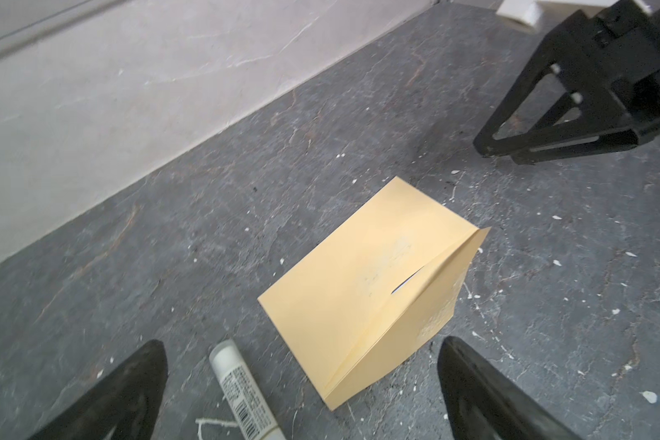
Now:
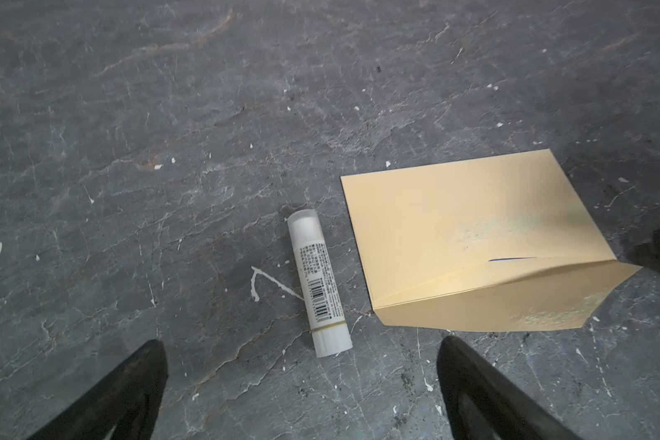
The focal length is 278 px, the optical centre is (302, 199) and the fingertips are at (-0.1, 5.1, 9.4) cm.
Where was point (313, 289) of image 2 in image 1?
[240, 414]
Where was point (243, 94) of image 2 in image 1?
[157, 269]
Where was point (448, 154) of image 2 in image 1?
[325, 226]
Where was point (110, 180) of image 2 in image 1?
[61, 410]
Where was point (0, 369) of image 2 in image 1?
out of view
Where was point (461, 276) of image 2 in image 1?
[378, 320]
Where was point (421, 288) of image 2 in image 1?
[354, 351]
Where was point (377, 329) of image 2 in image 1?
[312, 415]
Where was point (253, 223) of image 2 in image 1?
[188, 378]
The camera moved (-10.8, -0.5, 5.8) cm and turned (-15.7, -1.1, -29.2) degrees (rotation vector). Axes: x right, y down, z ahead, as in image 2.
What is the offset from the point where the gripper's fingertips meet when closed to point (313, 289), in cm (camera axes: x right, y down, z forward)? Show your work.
In image 1: (240, 414)
Lens distortion: small
With the camera's turn undone = (240, 414) rotated by (15.7, 1.1, 29.2) degrees = (187, 268)
Disparity in x = 187 - 313 = -126 px
Pixels from centre = 187 - 302 = -115 px
Depth = (focal length * move right - pixels from centre * move ahead) / disparity = (278 * (-10.8) - (-115) * 5.8) / (-126) = (-3002.4 - (-667)) / (-126) = -2335.4 / (-126) = 18.5 cm
Right of the camera ≈ 0.7 cm
Down from the camera ≈ 5.6 cm
From the fingertips = (right, down, depth) - fingertips = (0.7, 5.6, 18.5) - (-0.1, 5.1, 9.4) = (0.8, 0.5, 9.1) cm
If I closed now, would that point be between the fingertips? no
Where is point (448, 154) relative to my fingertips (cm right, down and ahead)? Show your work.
In image 1: (325, 226)
Lens distortion: small
With the camera's turn undone = (325, 226) rotated by (15.7, 1.1, 29.2) degrees = (333, 162)
Disparity in x = 333 - 448 = -115 px
Pixels from centre = 333 - 302 = 31 px
Depth = (focal length * move right - pixels from centre * move ahead) / disparity = (278 * (-10.8) - 31 * 5.8) / (-115) = (-3002.4 - 179.8) / (-115) = -3182.2 / (-115) = 27.7 cm
Right of the camera ≈ 14.6 cm
Down from the camera ≈ -4.2 cm
From the fingertips = (right, down, depth) - fingertips = (14.6, -4.2, 27.7) - (-0.1, 5.1, 9.4) = (14.7, -9.3, 18.3) cm
If I closed now, would that point be between the fingertips? no
